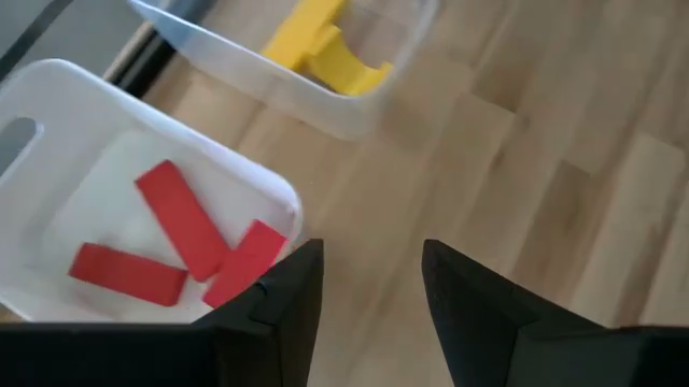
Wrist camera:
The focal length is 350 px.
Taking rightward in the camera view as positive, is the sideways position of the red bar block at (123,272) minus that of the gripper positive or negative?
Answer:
negative
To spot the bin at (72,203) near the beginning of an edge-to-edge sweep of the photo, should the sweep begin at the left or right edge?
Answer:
left
